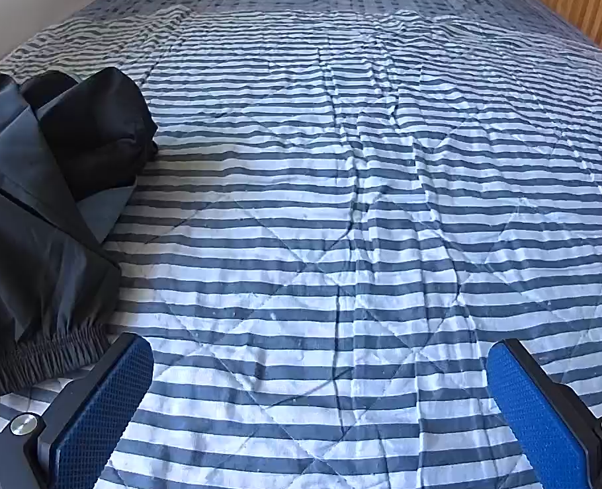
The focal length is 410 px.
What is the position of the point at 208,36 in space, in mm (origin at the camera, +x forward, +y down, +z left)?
(550, -313, 145)

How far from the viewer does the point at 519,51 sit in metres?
0.547

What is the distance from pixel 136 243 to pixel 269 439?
17.3cm

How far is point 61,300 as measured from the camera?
0.229 meters

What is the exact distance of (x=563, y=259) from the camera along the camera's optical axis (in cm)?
26.5

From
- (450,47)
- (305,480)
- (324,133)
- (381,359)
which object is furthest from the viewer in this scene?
(450,47)

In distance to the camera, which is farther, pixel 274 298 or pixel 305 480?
pixel 274 298

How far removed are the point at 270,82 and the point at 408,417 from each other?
1.235ft

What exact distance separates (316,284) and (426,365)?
3.45 inches

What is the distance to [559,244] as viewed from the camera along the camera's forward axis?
27.4cm

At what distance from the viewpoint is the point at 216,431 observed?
203mm

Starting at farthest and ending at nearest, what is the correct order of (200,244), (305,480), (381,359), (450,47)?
(450,47), (200,244), (381,359), (305,480)

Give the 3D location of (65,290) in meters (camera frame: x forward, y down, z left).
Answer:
(0.231, 0.032, 0.152)

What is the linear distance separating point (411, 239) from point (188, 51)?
0.420m

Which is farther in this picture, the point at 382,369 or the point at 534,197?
the point at 534,197

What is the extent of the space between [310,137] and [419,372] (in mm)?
237

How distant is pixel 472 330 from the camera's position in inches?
9.46

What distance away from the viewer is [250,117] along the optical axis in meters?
0.391

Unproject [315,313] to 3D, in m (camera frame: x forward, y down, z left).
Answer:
(0.253, 0.043, -0.009)

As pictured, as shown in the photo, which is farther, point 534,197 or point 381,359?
point 534,197

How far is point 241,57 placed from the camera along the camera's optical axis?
1.602 feet

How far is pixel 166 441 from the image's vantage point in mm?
198

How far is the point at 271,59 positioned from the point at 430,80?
0.667 feet
